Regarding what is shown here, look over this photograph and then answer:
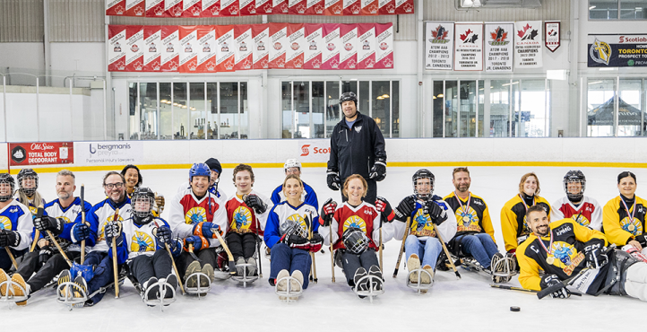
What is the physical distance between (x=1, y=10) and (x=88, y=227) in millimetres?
17746

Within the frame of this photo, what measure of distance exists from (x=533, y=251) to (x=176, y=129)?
16.1 m

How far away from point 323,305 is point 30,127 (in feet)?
47.6

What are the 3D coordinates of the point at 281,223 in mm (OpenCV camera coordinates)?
(-294, 405, 4581)

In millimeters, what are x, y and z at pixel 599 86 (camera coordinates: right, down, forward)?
(7568, -2166, 18719)

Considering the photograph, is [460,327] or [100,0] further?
[100,0]

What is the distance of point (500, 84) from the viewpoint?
19296mm

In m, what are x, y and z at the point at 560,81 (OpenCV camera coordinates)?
(6.33, -2.26, 18.22)

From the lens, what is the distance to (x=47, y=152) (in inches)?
592

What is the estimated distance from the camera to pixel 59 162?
50.2 ft

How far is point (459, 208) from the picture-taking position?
17.0ft

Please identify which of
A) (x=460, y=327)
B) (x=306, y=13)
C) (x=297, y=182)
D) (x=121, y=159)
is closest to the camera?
(x=460, y=327)

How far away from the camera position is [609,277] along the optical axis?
14.1 feet

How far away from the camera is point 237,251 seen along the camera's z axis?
16.1 feet

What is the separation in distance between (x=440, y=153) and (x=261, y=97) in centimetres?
569

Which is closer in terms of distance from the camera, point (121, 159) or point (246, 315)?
point (246, 315)

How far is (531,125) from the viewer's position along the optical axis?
60.9 ft

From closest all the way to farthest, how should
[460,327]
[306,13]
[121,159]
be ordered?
[460,327]
[121,159]
[306,13]

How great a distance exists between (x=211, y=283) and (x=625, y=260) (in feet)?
8.93

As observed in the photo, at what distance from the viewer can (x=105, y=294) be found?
14.1ft

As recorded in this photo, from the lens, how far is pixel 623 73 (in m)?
18.5

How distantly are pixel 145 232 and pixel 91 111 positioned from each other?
50.3ft
